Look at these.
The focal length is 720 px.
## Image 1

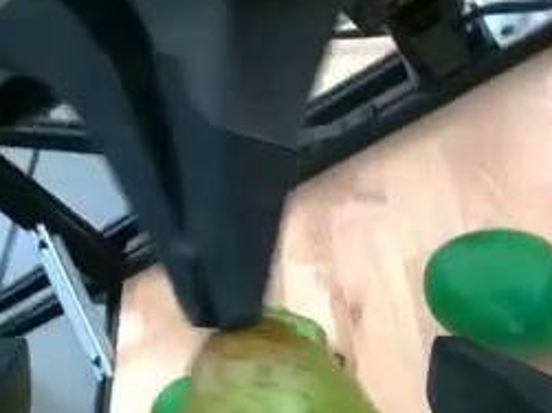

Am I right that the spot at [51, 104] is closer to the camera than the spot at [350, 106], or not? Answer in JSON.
{"answer": true}
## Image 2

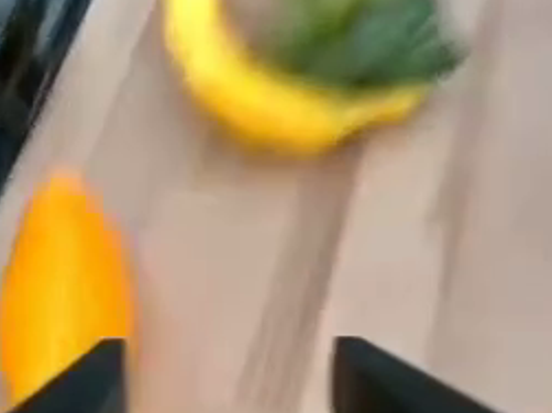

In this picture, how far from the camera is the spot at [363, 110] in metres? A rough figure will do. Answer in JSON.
{"answer_m": 0.33}
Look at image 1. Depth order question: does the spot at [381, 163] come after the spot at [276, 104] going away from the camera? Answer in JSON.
{"answer": true}
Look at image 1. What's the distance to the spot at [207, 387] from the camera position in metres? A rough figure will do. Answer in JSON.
{"answer_m": 0.13}
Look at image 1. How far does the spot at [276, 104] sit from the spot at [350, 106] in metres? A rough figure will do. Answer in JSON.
{"answer_m": 0.49}
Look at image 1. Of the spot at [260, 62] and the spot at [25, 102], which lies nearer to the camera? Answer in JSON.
{"answer": "spot at [260, 62]"}
